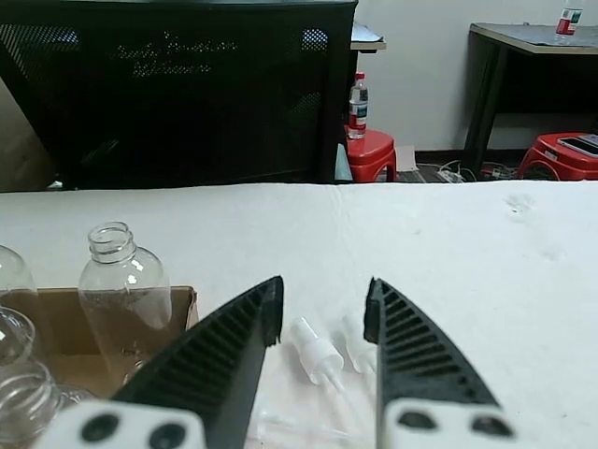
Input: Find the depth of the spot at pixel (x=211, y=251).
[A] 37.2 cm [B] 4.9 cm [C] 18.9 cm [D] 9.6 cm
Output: [A] 37.2 cm
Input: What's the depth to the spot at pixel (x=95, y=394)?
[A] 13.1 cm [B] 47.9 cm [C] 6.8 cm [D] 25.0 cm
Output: [D] 25.0 cm
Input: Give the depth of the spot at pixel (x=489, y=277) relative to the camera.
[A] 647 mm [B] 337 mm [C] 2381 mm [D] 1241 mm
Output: [B] 337 mm
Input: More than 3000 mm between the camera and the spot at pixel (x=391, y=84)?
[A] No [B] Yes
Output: [A] No
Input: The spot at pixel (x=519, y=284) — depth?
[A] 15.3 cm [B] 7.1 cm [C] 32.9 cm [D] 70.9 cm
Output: [C] 32.9 cm
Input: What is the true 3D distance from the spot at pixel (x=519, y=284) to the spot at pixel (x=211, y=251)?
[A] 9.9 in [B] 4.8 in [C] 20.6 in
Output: [A] 9.9 in
